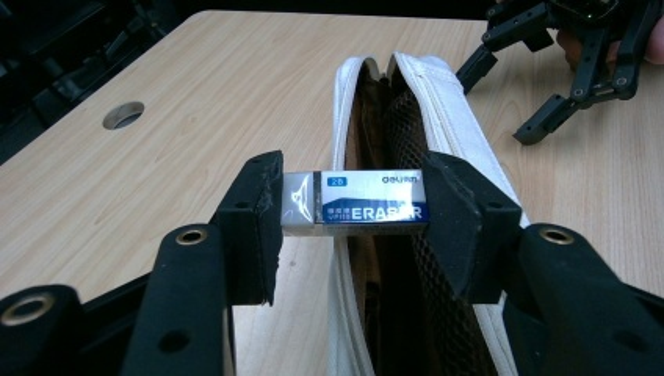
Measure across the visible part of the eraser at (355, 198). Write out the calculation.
Physical size ≈ 1.9 cm
Edges: (355, 171), (355, 234)
Apparent size = 234 - 171 = 63 px
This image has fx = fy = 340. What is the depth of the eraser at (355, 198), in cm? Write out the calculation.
Depth = focal length · physical size / apparent size = 340 · 1.9 / 63 = 10.3 cm
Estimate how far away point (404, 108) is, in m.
0.19
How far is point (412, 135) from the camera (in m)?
0.18
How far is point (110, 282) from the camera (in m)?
0.25
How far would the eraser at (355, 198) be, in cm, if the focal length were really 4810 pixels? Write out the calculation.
Depth = focal length · physical size / apparent size = 4810 · 1.9 / 63 = 145.1 cm
